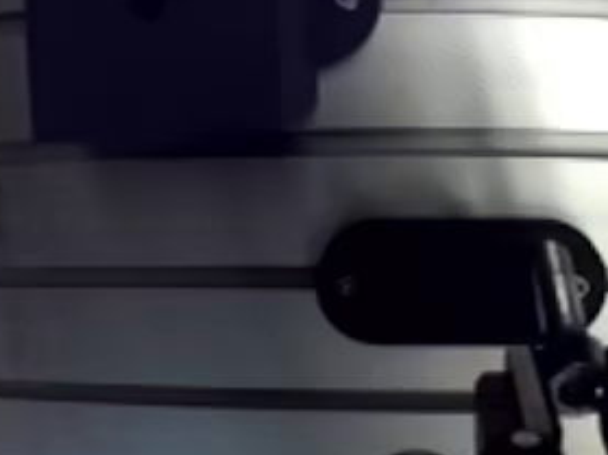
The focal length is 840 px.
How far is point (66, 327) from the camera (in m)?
0.313
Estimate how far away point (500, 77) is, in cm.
28.0
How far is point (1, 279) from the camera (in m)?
0.309
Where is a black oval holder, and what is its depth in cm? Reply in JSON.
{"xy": [421, 281], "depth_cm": 29.1}
